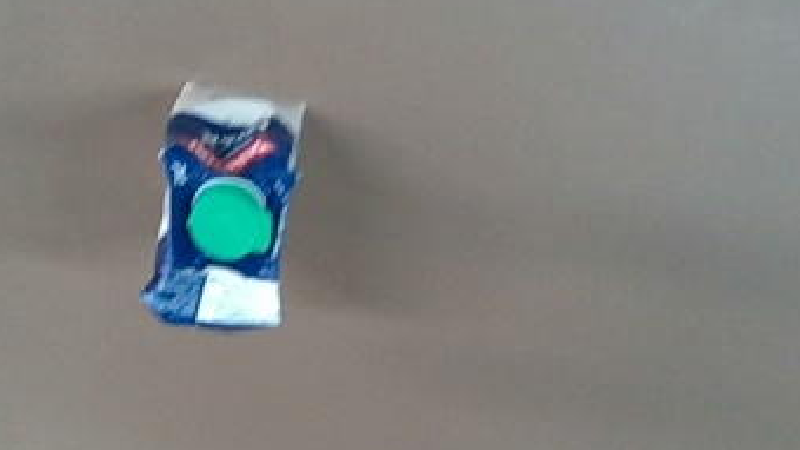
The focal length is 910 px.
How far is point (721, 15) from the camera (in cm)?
54.1
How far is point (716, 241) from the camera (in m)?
0.589
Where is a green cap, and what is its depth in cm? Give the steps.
Pixel: (229, 225)
Edge pixels: (187, 221), (271, 221)
Apparent span = 271 - 187 = 84 px
Actual span ≈ 3.6 cm
Distance = focal length × actual span / apparent span = 910 × 3.6 / 84 = 39.0 cm
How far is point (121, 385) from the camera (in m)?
0.622
